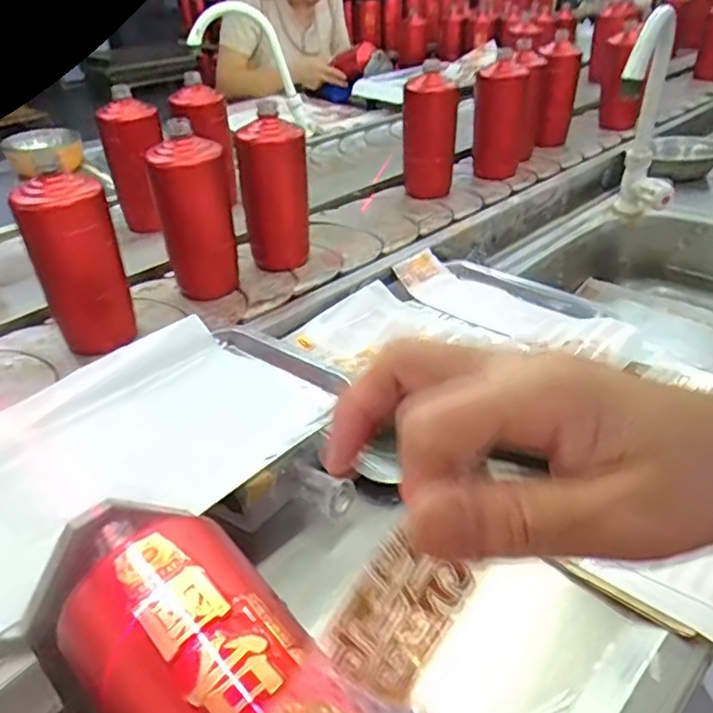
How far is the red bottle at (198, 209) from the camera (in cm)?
70.1
